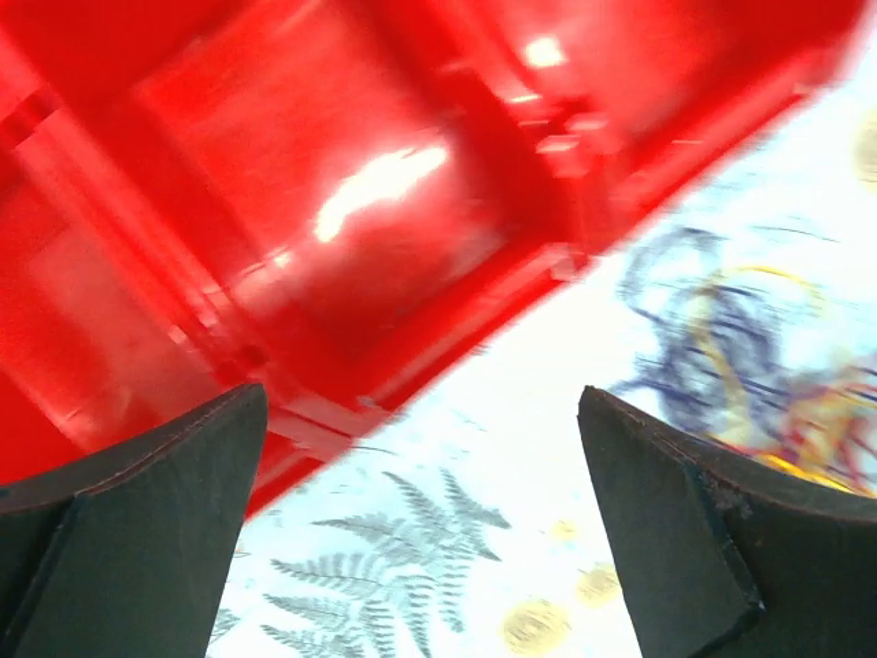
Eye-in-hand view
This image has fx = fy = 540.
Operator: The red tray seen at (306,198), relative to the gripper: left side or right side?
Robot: left
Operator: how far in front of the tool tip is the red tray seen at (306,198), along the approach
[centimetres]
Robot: 10.8
